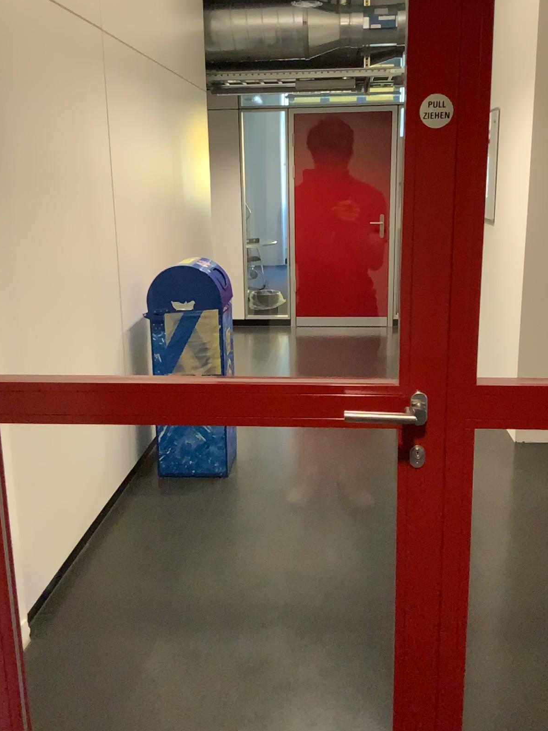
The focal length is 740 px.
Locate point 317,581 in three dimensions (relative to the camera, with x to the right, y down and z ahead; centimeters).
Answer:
(16, 82, 283)

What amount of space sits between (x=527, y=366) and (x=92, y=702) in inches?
118

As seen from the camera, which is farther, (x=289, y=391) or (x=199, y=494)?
(x=199, y=494)

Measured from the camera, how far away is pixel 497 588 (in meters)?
2.76

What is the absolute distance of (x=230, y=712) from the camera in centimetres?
215

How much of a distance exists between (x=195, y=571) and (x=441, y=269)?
1.92 m

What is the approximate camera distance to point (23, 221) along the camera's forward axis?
97.2 inches

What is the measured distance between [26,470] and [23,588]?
382mm

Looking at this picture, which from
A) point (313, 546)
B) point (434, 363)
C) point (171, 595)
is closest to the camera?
point (434, 363)

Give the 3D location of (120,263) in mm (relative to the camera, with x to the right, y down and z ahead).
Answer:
(-748, -498, 3569)

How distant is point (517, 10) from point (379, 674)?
355 cm

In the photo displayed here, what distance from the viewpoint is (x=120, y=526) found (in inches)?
130

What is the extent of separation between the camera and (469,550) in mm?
2945

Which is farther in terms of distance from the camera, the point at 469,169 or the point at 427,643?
the point at 427,643

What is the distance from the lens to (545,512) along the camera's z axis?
10.8ft

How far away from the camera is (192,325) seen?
12.0 ft

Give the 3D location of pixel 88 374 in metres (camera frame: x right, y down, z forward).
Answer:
(-0.76, 0.03, 3.02)

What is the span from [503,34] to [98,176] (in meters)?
2.52

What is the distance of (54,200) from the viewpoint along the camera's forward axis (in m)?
2.70

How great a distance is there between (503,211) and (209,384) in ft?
11.0

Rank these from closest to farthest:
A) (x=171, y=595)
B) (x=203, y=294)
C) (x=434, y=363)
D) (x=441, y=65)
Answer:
(x=441, y=65) → (x=434, y=363) → (x=171, y=595) → (x=203, y=294)

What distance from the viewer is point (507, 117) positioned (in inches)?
166

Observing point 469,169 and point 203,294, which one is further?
point 203,294
